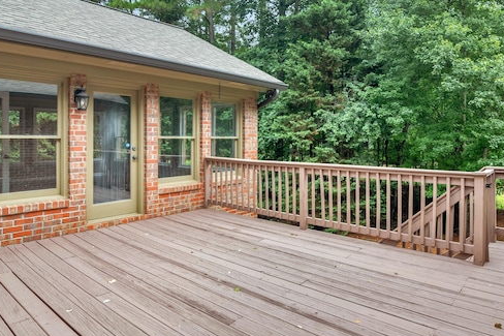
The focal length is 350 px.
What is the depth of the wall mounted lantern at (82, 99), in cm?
434.4
